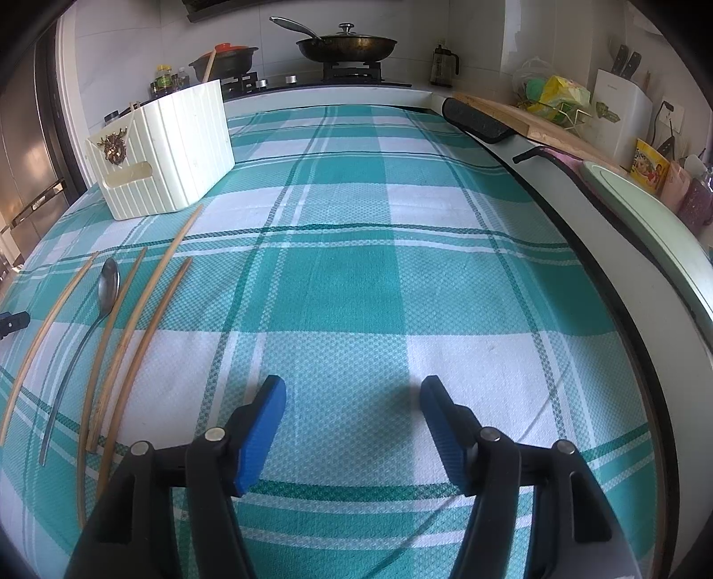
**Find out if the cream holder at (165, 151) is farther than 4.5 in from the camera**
Yes

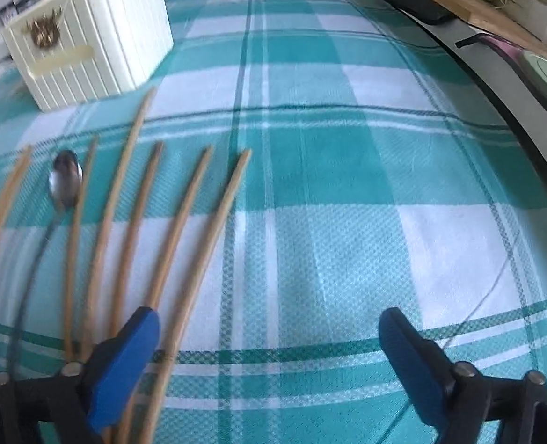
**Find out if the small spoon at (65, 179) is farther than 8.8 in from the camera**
No

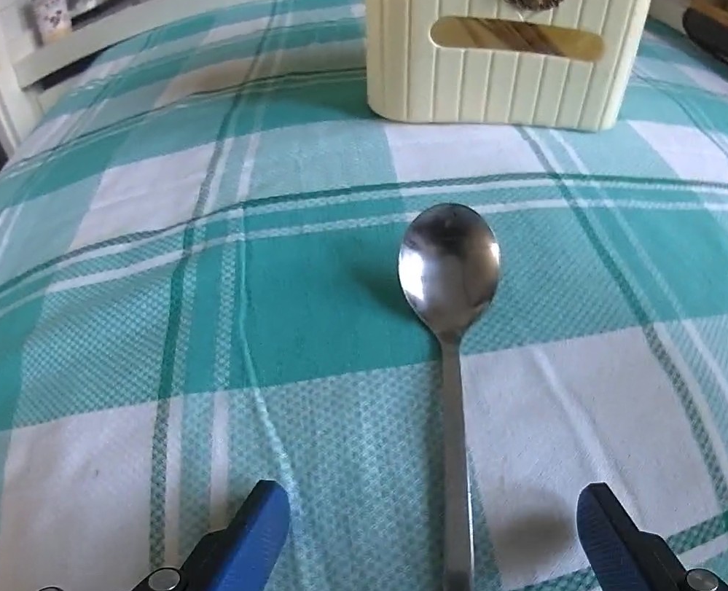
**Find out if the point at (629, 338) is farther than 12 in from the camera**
No

